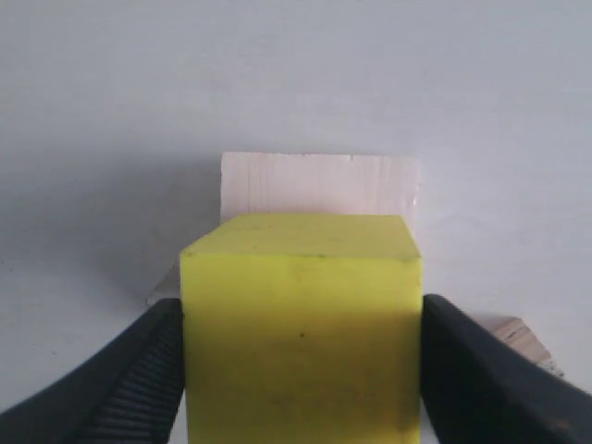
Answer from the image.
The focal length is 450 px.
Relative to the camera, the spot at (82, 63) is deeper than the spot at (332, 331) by 19 cm.
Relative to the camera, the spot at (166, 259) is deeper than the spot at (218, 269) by 19 cm.
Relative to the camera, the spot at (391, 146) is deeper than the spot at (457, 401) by 17 cm.
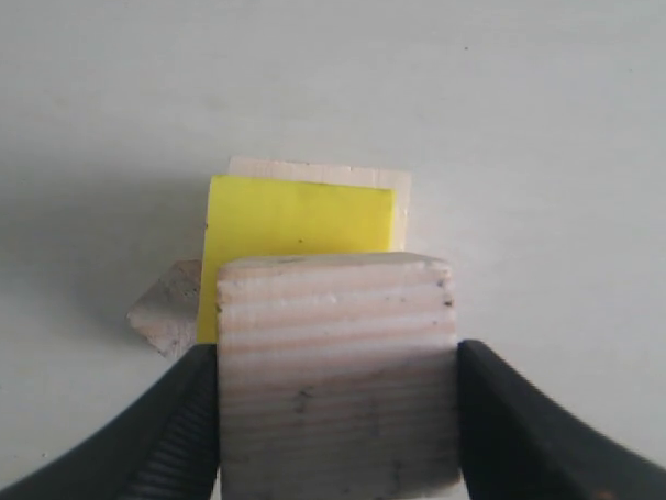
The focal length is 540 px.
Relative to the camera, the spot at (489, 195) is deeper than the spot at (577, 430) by 23 cm.
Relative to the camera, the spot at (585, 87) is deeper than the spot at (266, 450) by 23 cm.
